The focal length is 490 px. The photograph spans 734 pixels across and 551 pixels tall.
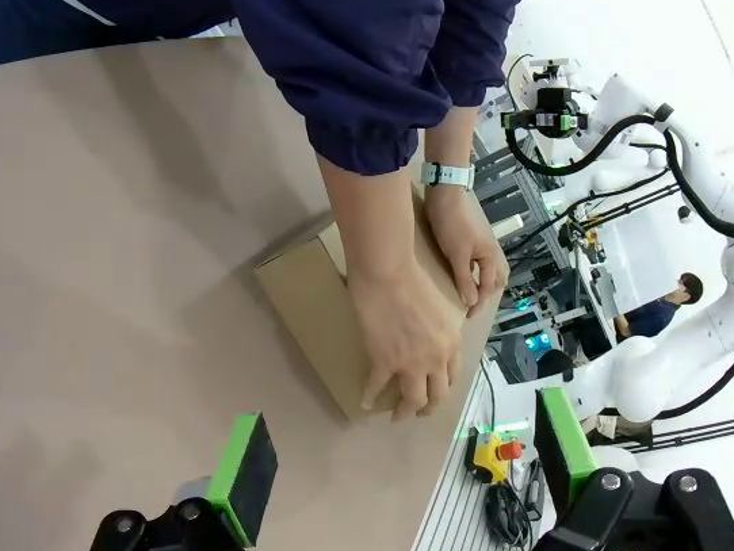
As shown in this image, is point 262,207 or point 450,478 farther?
point 450,478

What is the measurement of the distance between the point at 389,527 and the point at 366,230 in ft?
1.035

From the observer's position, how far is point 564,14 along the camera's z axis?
3.245 meters

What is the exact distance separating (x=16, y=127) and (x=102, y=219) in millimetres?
100

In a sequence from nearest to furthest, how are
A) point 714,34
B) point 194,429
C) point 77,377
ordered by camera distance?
point 77,377
point 194,429
point 714,34

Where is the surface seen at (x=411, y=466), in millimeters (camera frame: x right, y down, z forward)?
(49, 221, 538)

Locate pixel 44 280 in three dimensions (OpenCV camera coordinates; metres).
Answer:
(-0.215, 0.004, 0.278)

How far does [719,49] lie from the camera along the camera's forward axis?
2.791 meters

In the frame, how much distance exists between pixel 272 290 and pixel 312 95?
19.8 centimetres

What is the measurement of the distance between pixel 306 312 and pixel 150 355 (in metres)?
0.153

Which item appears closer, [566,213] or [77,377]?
[77,377]

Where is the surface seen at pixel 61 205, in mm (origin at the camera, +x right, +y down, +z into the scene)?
(-220, -50, 305)

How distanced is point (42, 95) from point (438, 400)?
17.17 inches

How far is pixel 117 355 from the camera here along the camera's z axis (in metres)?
0.309

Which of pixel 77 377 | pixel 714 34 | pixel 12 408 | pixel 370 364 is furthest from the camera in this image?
pixel 714 34

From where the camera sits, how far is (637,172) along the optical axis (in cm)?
220.7

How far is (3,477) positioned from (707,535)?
12.52 inches

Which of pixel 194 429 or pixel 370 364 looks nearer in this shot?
pixel 194 429

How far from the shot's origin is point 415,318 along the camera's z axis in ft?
1.336

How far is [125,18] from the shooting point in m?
0.405

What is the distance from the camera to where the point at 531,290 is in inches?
107.65

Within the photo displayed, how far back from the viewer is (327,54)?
0.290m

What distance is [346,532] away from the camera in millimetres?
420
